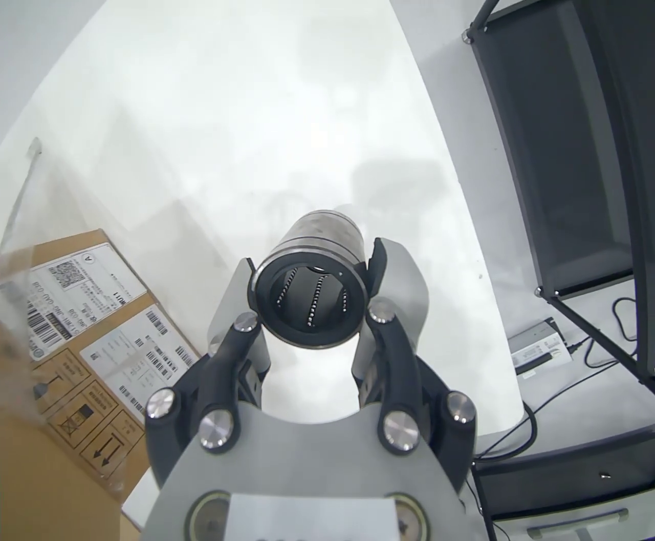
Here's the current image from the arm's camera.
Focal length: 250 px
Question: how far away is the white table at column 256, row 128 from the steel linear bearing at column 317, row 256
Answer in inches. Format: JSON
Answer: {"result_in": 6.9}

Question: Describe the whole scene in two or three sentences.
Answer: A two-fingered gripper holds a hollow metal cylinder with a black inner lining over a white table. A cardboard box with white shipping labels sits at the left. On the right, beyond the table edge, are dark framed furniture and some black cables on a pale floor.

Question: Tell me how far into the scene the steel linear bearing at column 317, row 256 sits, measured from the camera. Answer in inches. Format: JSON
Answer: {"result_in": 3.7}

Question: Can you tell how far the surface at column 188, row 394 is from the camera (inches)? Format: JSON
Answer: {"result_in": 2.9}

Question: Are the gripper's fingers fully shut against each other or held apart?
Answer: Held apart

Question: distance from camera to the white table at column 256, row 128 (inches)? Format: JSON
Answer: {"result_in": 8.5}

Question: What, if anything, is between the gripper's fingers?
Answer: The gripper is holding a hollow metal cylinder that looks like a linear bearing.

